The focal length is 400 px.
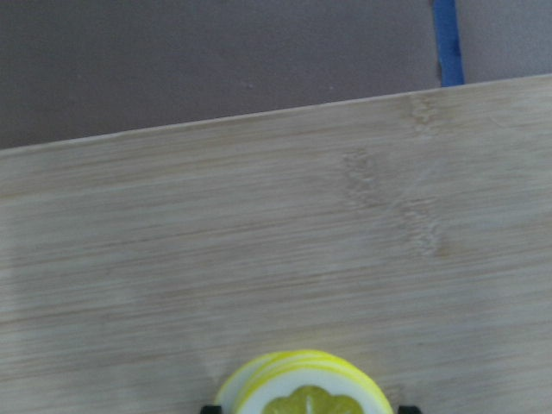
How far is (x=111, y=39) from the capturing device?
0.17 metres

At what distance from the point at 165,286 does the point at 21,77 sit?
0.368 ft

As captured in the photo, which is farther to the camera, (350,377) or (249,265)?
(249,265)

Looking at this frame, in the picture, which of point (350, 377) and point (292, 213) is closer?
point (350, 377)

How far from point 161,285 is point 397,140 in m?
0.11

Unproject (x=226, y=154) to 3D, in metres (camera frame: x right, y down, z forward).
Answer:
(-0.021, -0.021, 0.162)

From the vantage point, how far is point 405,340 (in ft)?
0.53

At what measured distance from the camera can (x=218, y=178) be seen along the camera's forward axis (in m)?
0.16

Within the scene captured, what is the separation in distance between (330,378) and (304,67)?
12.7cm

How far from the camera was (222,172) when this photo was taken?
162 mm

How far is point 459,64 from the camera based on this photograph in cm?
17.7

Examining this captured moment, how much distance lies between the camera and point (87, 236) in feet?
0.53

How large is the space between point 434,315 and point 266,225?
7.7 cm

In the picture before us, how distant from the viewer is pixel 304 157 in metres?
0.16

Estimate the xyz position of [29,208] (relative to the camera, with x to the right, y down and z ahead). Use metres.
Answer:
(-0.100, 0.001, 0.160)

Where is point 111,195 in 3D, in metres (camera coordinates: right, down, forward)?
(-0.067, -0.004, 0.161)

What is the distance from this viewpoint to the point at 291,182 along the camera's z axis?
16.2 centimetres

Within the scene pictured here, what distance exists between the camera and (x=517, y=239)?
0.16 m

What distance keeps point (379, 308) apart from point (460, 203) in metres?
0.05

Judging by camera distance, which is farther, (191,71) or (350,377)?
(191,71)

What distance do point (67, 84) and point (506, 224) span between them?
0.20 meters
